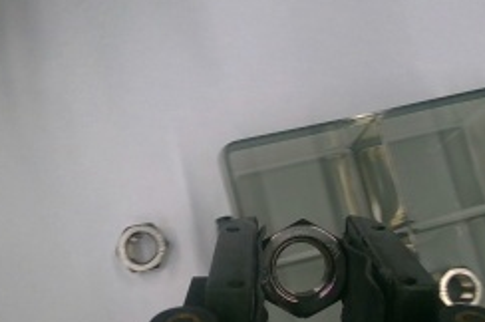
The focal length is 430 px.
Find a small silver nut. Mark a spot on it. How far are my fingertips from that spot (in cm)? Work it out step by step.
Where the fingertips would meet: at (297, 249), depth ≈ 11.2 cm
Small silver nut: at (142, 243), depth ≈ 20.3 cm
Ahead = object depth - fingertip depth = 20.3 - 11.2 = 9.1 cm
Right of the fingertips ≈ -6.6 cm
Down from the fingertips ≈ 0.3 cm
Total distance = √(ahead² + right² + down²) = √(9.1² + (-6.6)² + 0.3²) = 11.2 cm
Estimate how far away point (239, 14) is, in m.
0.224
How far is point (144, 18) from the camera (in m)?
0.220
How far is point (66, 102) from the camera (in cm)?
21.1
